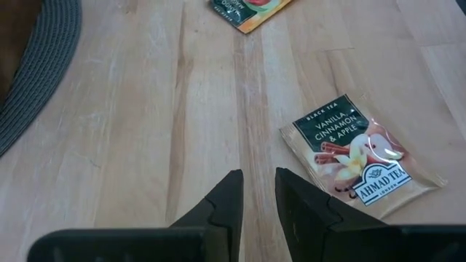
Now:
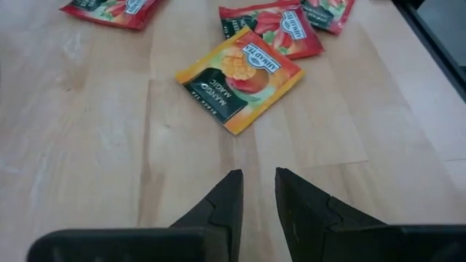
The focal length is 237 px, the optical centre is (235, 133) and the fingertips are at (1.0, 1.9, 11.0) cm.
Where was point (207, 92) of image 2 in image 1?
[226, 6]
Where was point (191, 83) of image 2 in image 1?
[214, 1]
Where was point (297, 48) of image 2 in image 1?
out of view
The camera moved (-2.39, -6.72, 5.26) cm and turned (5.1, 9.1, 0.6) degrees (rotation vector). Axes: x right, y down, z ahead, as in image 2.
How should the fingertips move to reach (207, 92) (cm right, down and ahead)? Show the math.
Match in image 1: (226, 6)
Lens distortion: small
With the camera's turn undone = (226, 6) rotated by (-5.1, -9.1, -0.6) degrees = (188, 30)
Shift in y = 30 - 92 = -62 px
Pixels from centre = 30 - 133 = -103 px
Depth = (focal length × move down - pixels from centre × move ahead) / shift = (237 × (-6.72) - (-103) × 5.26) / (-62) = (-1592.64 - (-541.78)) / (-62) = -1050.86 / (-62) = 16.9 cm
Right of the camera = (x - centre x) × depth / focal length = (207 - 235) × 16.9 / 237 = -2.0 cm
Down from the camera = (y - centre y) × depth / focal length = (92 - 133) × 16.9 / 237 = -2.9 cm
Offset = (right, down, depth) - fingertips = (-2.0, -2.9, 16.9) - (1.0, 1.9, 11.0) = (-3.0, -4.8, 5.9) cm
Between the fingers? no
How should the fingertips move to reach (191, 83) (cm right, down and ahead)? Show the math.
Match in image 1: (214, 1)
Lens distortion: small
With the camera's turn undone = (214, 1) rotated by (-5.1, -9.1, -0.6) degrees = (176, 25)
Shift in y = 25 - 83 = -58 px
Pixels from centre = 25 - 133 = -108 px
Depth = (focal length × move down - pixels from centre × move ahead) / shift = (237 × (-6.72) - (-108) × 5.26) / (-58) = (-1592.64 - (-568.08)) / (-58) = -1024.56 / (-58) = 17.7 cm
Right of the camera = (x - centre x) × depth / focal length = (191 - 235) × 17.7 / 237 = -3.3 cm
Down from the camera = (y - centre y) × depth / focal length = (83 - 133) × 17.7 / 237 = -3.7 cm
Offset = (right, down, depth) - fingertips = (-3.3, -3.7, 17.7) - (1.0, 1.9, 11.0) = (-4.3, -5.6, 6.7) cm
Between the fingers? no
